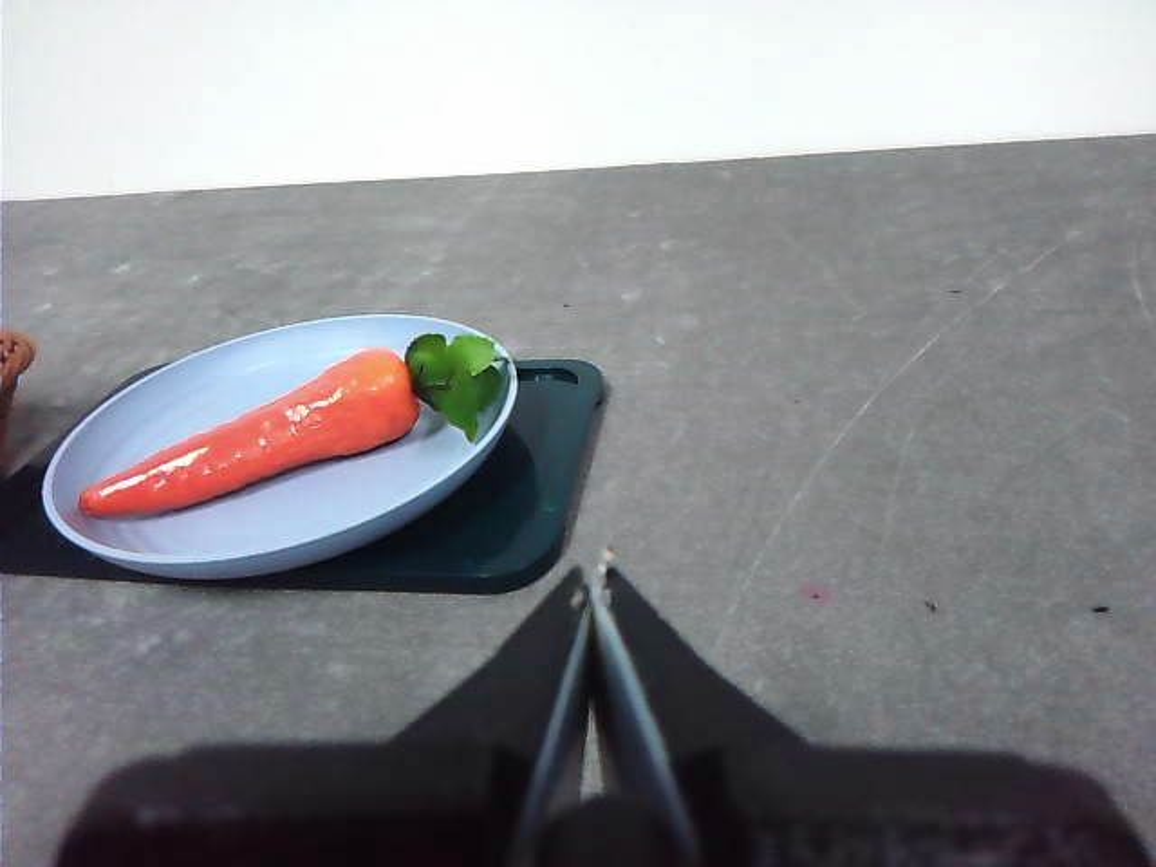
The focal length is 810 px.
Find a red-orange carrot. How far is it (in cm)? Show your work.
Location: (351, 410)
Endpoints: (143, 512), (410, 379)
Size in the image = √((410 - 143)² + (512 - 379)²) = 298 px
Real size ≈ 11.9 cm
Distance = focal length × real size / size in the image = 810 × 11.9 / 298 = 32.3 cm
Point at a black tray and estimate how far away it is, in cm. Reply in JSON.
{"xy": [495, 537], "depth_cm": 31.3}
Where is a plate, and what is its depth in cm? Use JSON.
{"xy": [315, 513], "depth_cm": 33.4}
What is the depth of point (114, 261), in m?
0.646
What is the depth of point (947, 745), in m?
0.229
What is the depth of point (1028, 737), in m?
0.228
